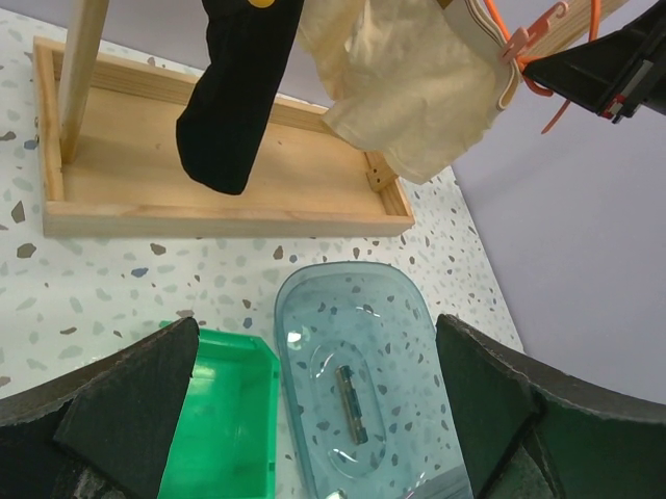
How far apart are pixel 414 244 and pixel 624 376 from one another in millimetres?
464

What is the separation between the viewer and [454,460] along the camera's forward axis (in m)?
0.64

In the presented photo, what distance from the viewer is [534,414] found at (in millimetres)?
76

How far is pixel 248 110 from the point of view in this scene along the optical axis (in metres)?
0.30

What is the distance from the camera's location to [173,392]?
0.406ft

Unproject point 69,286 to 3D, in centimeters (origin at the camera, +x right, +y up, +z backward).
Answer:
(-28.8, -3.6, -42.8)

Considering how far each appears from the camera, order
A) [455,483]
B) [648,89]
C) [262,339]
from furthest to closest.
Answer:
[455,483]
[262,339]
[648,89]

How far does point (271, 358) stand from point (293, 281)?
0.10 meters

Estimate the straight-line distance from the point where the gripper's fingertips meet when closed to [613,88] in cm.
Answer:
34.1

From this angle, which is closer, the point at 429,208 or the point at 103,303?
the point at 103,303

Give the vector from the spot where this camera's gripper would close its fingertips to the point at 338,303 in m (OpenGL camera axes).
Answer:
(0.007, -0.055, -0.492)

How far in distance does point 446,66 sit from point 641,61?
0.571 ft

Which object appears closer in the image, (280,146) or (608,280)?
(280,146)

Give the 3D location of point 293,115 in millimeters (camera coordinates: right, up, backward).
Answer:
(-81, 243, -719)

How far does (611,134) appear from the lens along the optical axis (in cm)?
78.7

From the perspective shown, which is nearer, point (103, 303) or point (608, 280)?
point (103, 303)

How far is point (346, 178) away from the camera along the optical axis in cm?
77.3

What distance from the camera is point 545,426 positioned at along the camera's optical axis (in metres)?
0.07

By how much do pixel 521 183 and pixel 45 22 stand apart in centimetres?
91.1

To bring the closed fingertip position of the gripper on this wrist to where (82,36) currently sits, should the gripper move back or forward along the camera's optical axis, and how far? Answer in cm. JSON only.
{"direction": "forward", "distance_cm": 19.1}

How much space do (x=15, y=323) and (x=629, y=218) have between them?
94.8 cm

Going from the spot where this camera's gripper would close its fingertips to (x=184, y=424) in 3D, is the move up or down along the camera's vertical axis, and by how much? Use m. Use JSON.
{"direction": "down", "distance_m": 0.161}

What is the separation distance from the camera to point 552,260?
865mm

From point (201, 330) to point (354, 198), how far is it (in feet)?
1.33

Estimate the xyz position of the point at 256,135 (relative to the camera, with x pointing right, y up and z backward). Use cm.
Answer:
(-6.9, 9.7, -33.5)

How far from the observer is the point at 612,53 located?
33.2 cm

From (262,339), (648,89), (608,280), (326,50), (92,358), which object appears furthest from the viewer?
(608,280)
